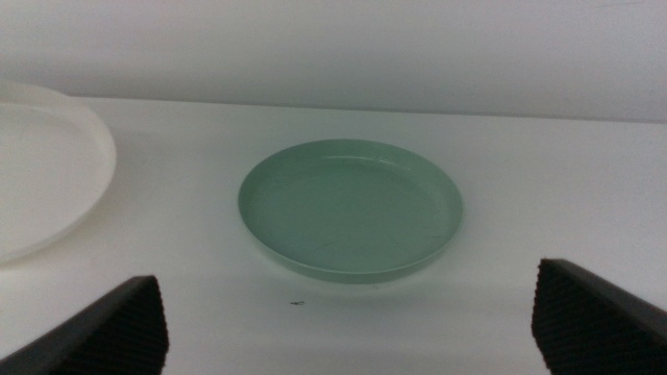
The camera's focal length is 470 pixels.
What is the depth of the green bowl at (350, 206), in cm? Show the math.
Actual size ≈ 19.0 cm
Edge pixels: (240, 211), (462, 211)
Size in pixels = 462 - 240 = 222 px
Distance from the camera = focal length · actual size / size in pixels = 470 · 19.0 / 222 = 40.2 cm
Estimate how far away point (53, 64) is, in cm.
61.5
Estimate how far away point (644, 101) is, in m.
0.608
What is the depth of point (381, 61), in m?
0.595
